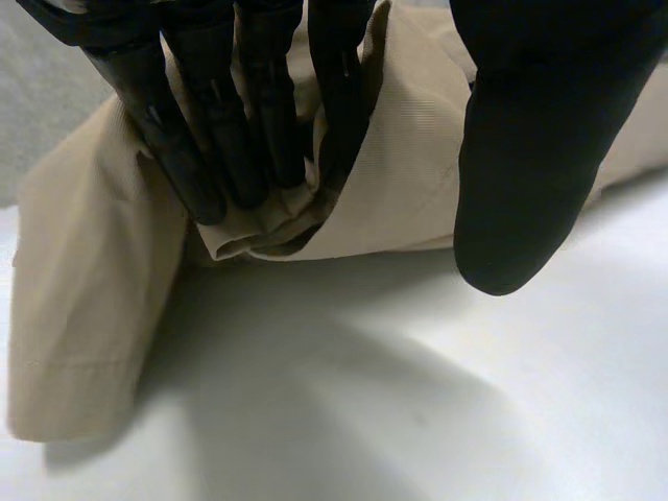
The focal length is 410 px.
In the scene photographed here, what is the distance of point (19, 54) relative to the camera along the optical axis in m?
0.496

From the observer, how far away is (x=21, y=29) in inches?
19.30

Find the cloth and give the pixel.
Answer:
(94, 313)

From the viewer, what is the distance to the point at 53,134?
1.769ft

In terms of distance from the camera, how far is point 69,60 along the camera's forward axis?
52.5cm
